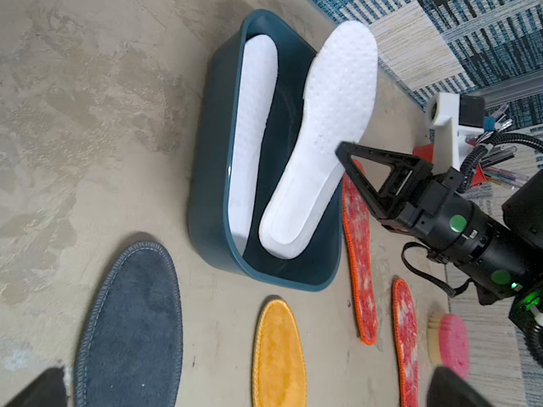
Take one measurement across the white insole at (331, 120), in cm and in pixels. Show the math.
Real size ≈ 23.8 cm
Edges: (287, 258), (362, 24)
Size in the image = √((362 - 287)² + (258 - 24)²) = 246 px
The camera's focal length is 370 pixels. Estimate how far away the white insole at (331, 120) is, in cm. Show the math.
Distance from the camera = focal length · real size / size in the image = 370 · 23.8 / 246 = 35.8 cm
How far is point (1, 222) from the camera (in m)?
0.227
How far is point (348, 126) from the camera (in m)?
0.380
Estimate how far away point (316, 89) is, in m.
0.372
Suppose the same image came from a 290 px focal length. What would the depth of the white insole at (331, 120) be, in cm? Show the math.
Distance from the camera = focal length · real size / size in the image = 290 · 23.8 / 246 = 28.1 cm
